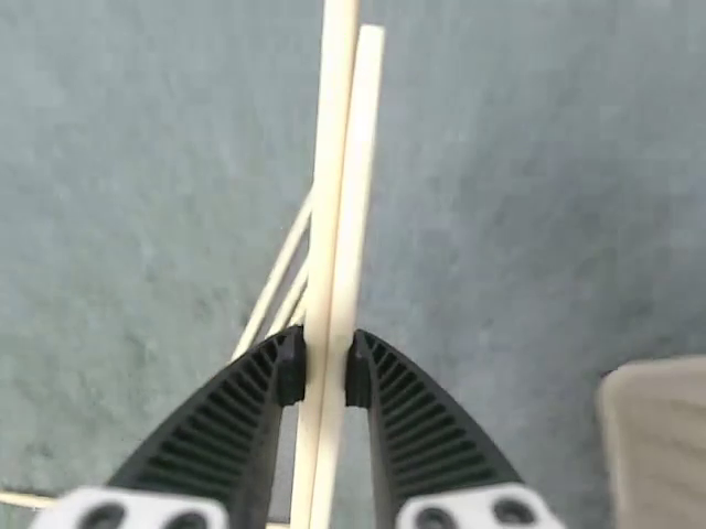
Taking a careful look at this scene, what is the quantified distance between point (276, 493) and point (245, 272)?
123mm

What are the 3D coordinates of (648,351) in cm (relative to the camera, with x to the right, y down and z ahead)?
(15.4, 4.7, 27.0)

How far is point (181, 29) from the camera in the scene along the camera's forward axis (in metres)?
0.310

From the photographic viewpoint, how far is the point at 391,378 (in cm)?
11.4

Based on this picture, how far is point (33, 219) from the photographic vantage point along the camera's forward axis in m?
0.301

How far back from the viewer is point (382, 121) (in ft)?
0.959

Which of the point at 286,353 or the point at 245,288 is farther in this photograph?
the point at 245,288

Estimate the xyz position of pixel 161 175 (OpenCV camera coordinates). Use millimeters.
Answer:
(-121, -53, 299)

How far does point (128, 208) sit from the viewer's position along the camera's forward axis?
0.298 meters

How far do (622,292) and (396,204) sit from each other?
13.4 cm

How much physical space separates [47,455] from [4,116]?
0.685 feet

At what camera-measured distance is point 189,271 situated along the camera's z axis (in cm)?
29.1

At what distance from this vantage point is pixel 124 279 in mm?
293

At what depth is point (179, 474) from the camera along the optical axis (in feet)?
0.264

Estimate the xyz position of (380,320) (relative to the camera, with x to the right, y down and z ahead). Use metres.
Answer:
(0.009, 0.031, 0.281)

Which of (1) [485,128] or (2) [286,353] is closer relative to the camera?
(2) [286,353]

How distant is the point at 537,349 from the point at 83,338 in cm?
25.9

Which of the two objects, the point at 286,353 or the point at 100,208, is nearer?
the point at 286,353

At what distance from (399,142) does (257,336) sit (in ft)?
0.457

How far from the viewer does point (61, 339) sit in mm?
291

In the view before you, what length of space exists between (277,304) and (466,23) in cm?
19.8
